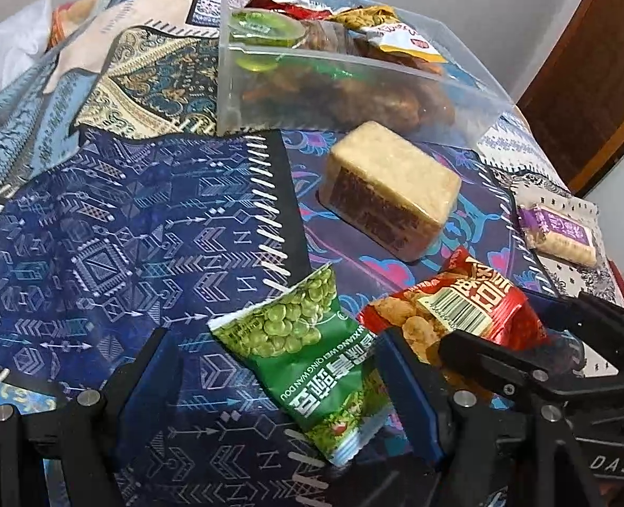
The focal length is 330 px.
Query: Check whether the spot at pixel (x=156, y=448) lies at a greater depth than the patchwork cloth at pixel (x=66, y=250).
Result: no
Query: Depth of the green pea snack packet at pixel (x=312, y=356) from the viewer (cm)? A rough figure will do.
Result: about 13 cm
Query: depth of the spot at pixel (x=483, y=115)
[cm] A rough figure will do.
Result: about 25 cm
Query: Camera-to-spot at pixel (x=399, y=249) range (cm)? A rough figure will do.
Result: about 18 cm
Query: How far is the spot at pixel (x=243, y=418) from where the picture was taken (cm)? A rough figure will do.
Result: about 12 cm
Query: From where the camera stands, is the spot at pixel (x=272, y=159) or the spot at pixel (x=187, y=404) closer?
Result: the spot at pixel (x=187, y=404)
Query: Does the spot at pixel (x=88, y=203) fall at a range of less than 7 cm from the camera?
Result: no
